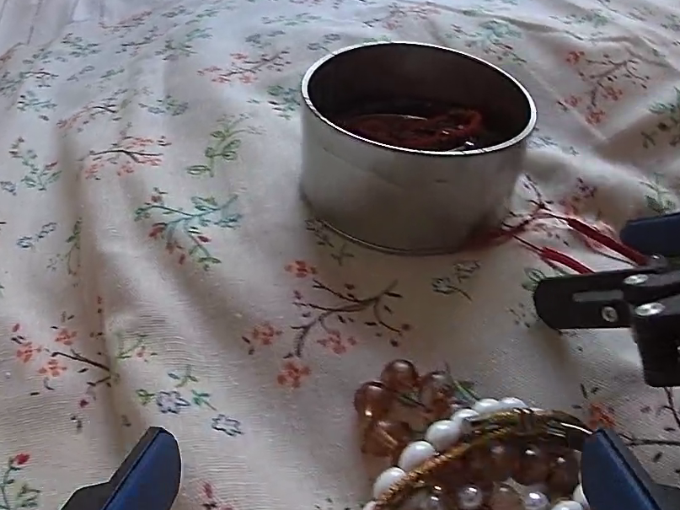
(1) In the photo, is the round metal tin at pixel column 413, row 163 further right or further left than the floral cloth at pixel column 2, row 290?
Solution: Right.
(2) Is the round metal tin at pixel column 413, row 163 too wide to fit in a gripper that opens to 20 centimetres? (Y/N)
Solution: N.
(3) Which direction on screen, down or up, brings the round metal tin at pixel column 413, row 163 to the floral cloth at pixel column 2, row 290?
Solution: Down.
